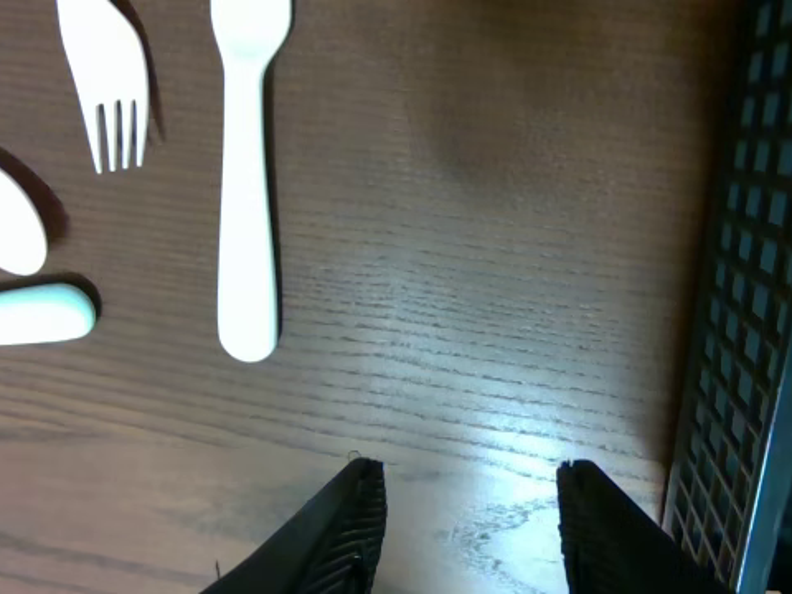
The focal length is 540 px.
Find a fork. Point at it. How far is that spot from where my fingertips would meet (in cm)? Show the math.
Where the fingertips would meet: at (459, 487), depth ~ 9.5 cm
Fork: at (103, 42), depth ~ 17.4 cm
Ahead = object depth - fingertip depth = 17.4 - 9.5 = 7.9 cm
Right of the fingertips ~ -11.8 cm
Down from the fingertips ~ -11.8 cm
Distance = sqrt(ahead**2 + right**2 + down**2) = sqrt(7.9**2 + (-11.8)**2 + (-11.8)**2) = 18.5 cm
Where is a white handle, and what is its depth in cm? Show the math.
Location: (37, 314)
Edges: (11, 290), (15, 344)
Span in the image = sqrt((15 - 11)**2 + (344 - 290)**2) = 54 px
True span ~ 2.1 cm
Depth = focal length * true span / span in the image = 540 * 2.1 / 54 = 21.0 cm
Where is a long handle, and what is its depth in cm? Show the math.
Location: (246, 264)
Edges: (247, 70), (247, 360)
Span in the image = 360 - 70 = 290 px
True span ~ 10.3 cm
Depth = focal length * true span / span in the image = 540 * 10.3 / 290 = 19.2 cm
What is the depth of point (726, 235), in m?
0.17
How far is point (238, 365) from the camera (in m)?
0.21
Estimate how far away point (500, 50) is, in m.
0.17
